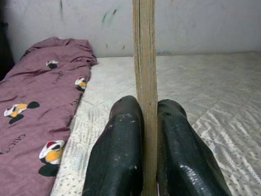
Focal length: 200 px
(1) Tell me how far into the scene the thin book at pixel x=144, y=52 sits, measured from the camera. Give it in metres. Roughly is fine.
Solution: About 0.08 m.
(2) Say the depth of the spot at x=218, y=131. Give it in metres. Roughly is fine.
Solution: About 0.70 m.
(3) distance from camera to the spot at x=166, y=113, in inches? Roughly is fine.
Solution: About 3 in.
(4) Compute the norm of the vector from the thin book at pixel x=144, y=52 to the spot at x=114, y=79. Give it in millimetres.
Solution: About 1025 mm.
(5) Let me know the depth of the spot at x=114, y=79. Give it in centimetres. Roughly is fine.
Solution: About 110 cm.
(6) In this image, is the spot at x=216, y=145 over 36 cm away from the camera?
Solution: Yes.
